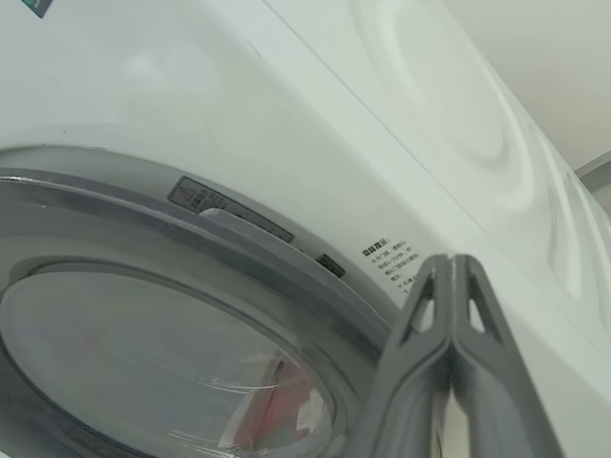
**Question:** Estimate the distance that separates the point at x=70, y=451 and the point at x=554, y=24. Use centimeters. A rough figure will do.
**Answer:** 85

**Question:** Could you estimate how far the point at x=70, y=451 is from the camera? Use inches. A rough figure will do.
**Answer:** 22

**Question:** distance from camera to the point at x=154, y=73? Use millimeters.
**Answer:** 299

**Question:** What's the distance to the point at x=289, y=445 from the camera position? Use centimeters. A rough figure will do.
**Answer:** 50

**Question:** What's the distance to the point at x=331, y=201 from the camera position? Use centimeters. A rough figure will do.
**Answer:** 32

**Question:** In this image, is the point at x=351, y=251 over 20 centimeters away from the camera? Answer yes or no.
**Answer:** Yes

